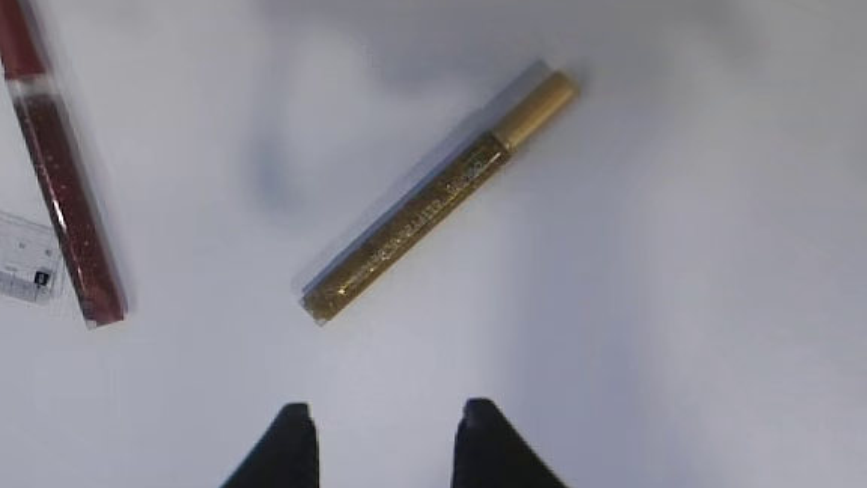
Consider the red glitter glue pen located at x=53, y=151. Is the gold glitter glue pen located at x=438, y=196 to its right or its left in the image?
Right.

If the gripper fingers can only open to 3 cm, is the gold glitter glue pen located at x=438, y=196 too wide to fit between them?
Nope.

